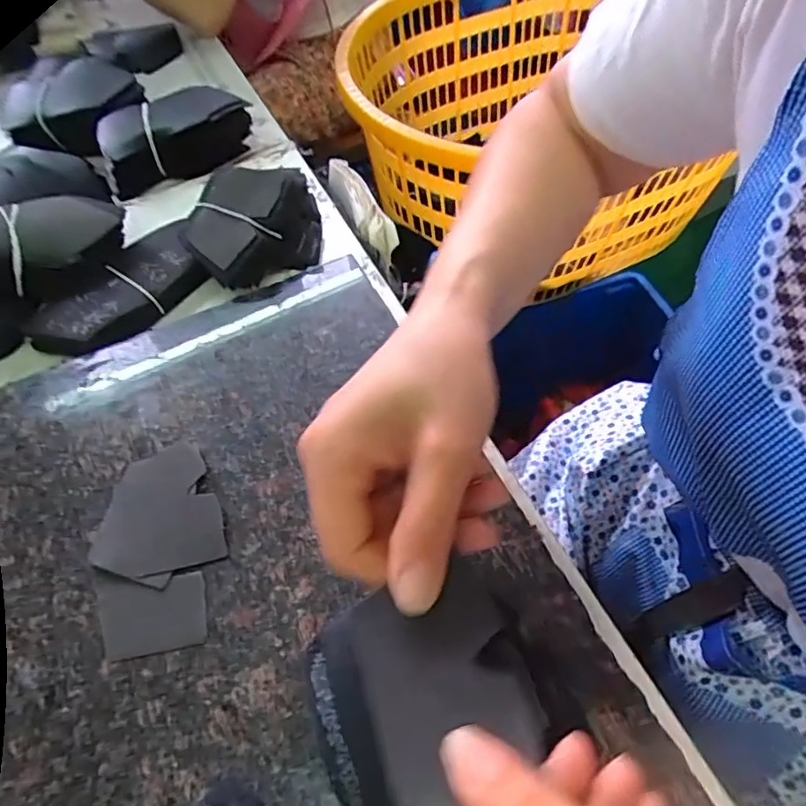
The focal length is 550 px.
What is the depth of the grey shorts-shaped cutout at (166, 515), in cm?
32.2
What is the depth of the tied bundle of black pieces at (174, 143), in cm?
56.6
